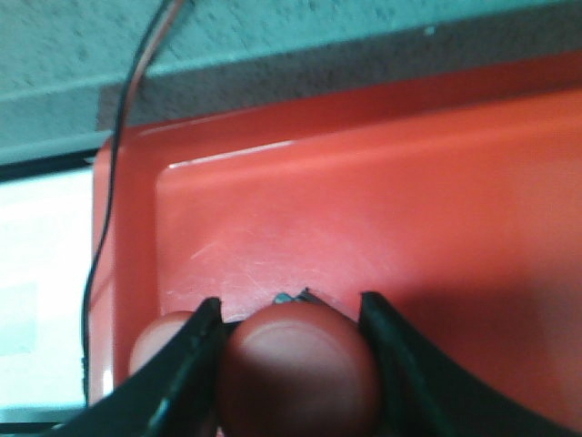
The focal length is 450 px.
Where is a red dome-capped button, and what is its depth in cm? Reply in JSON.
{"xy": [297, 370], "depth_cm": 8.5}
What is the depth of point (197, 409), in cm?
8.1
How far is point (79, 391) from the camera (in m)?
0.25
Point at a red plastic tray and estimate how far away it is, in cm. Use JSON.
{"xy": [473, 209], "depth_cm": 23.8}
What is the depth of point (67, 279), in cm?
26.9
